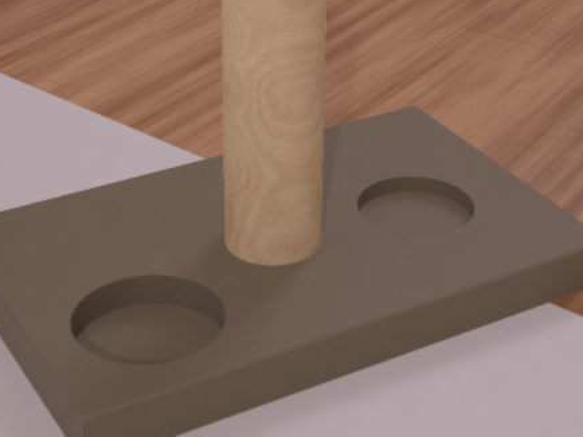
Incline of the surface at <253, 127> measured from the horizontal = 90°
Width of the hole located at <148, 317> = 3.0 cm
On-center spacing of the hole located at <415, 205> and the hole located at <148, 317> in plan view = 7.1 cm
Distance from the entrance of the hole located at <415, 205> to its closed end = 0.4 cm
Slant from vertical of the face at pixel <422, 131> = 90°
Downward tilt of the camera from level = 31°
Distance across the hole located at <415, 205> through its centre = 2.7 cm
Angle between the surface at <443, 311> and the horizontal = 90°
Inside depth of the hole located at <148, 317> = 0.7 cm
